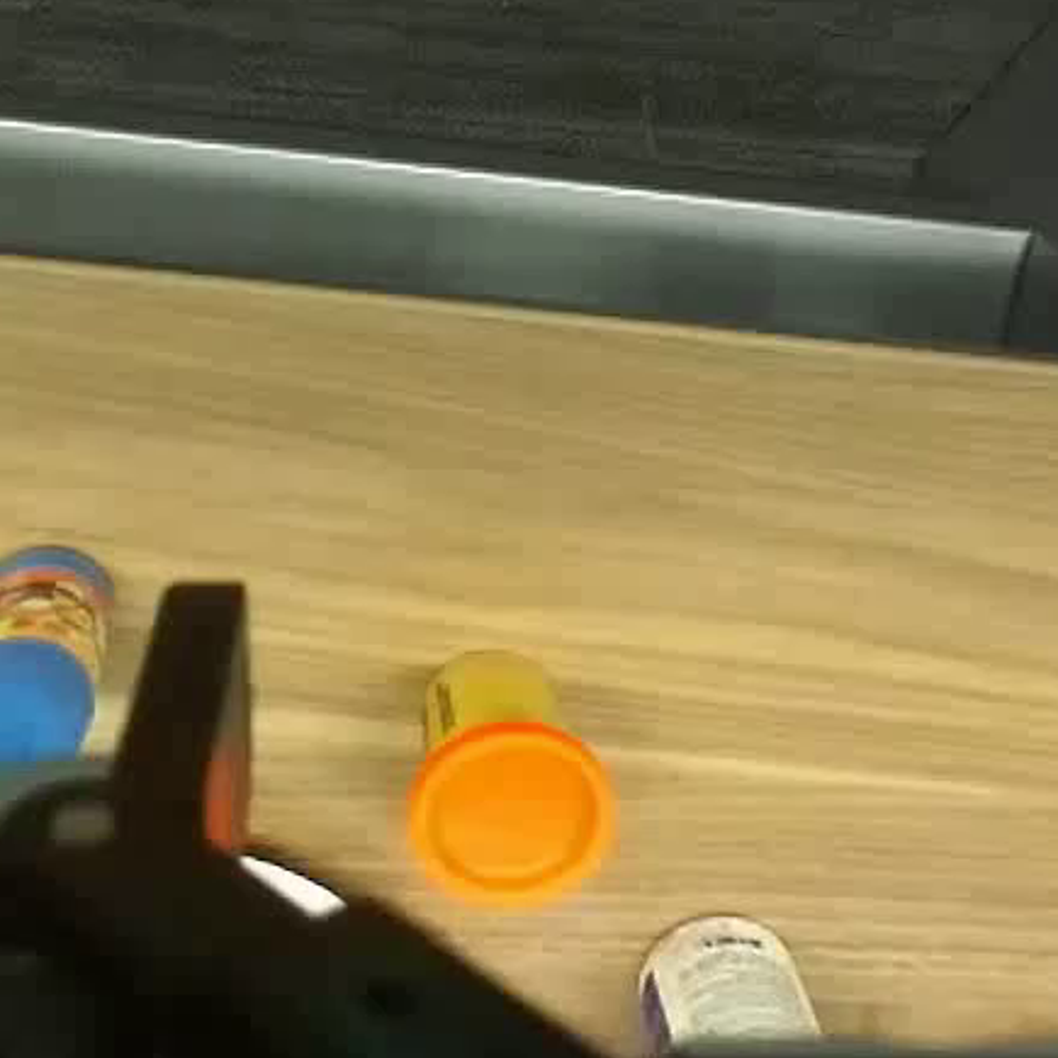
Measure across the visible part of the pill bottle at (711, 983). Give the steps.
Real span ≈ 4.7 cm
Endpoints: (639, 991), (798, 974)
Span in pixels = √((798 − 639)² + (991 − 974)²) = 160 px
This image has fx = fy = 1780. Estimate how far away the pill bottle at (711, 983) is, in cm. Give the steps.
Depth = focal length × real span ÷ span in pixels = 1780 × 4.7 ÷ 160 = 52.3 cm
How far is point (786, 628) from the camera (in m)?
0.493
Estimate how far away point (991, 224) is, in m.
1.224
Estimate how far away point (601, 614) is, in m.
0.488
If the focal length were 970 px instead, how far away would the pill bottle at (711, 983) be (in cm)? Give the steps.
Depth = focal length × real span ÷ span in pixels = 970 × 4.7 ÷ 160 = 28.5 cm
